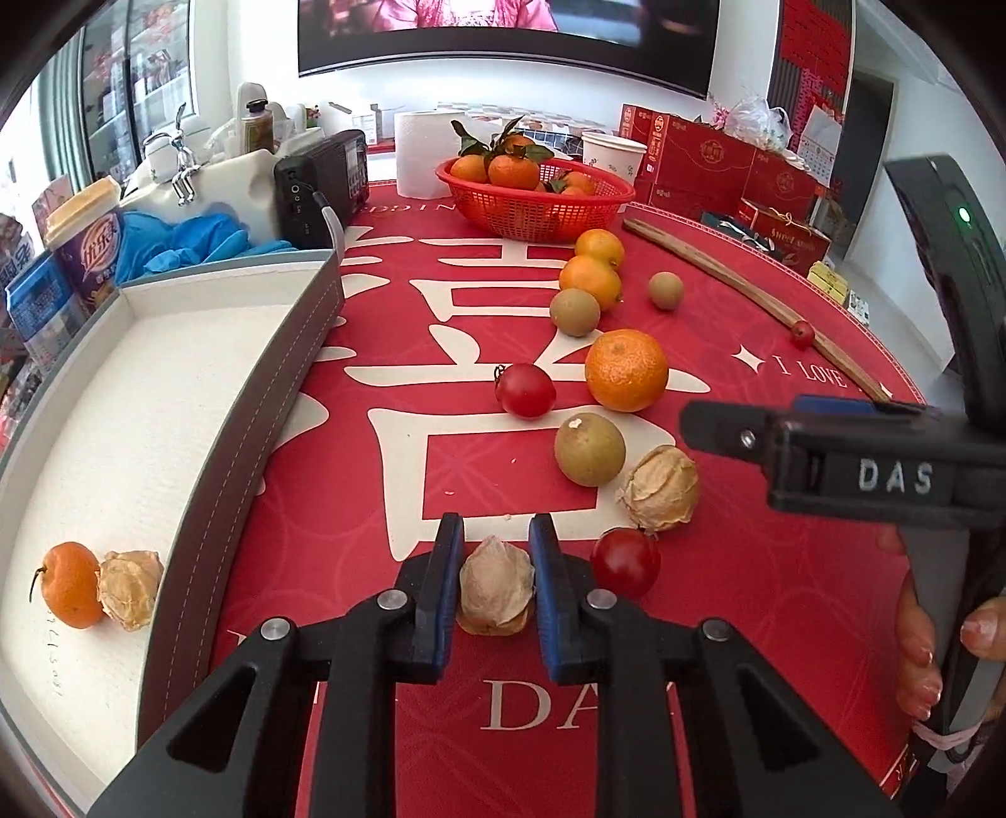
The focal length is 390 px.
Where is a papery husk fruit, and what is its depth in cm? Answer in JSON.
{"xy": [496, 590], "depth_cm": 9.5}
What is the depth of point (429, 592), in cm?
8.0
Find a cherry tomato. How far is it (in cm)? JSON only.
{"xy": [625, 561], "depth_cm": 10.5}
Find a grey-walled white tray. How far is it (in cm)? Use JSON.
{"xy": [276, 403], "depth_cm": 13.8}
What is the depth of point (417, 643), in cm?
6.7
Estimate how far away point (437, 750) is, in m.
0.08
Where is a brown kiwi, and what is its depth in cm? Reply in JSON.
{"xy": [590, 448], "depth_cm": 12.7}
